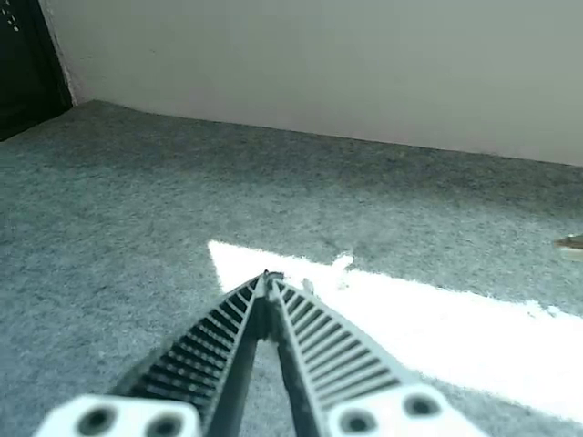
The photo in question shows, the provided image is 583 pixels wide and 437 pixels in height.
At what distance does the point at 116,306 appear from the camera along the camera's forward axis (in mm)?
267

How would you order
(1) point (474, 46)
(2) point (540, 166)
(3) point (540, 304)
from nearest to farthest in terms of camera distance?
(3) point (540, 304), (1) point (474, 46), (2) point (540, 166)

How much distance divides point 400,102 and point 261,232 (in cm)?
21.0

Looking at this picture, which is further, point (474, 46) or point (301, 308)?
point (474, 46)

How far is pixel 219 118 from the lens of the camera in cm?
50.1

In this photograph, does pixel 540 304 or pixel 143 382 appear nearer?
pixel 143 382

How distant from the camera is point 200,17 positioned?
1.430 feet

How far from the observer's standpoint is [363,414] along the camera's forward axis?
7.1 centimetres

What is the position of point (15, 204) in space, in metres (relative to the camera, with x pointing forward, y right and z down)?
(0.362, -0.241, -0.012)

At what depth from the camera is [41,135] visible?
0.473 meters

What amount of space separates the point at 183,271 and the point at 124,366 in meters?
0.077

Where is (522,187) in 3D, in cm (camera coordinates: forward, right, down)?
(37.1, 20.7, -2.8)

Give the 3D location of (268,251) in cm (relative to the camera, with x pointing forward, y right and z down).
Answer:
(30.7, -1.7, 2.5)

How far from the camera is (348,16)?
1.279 ft

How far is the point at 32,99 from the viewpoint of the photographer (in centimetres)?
50.2

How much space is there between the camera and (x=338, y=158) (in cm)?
42.1

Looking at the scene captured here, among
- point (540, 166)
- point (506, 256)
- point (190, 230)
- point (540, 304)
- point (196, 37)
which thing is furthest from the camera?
point (196, 37)

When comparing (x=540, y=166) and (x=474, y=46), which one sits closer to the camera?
(x=474, y=46)

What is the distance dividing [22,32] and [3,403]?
17.14 inches

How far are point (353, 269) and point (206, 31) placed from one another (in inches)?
12.28

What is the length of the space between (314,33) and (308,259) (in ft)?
0.785

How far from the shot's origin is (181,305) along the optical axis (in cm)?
26.7

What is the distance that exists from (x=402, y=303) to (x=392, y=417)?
202 millimetres
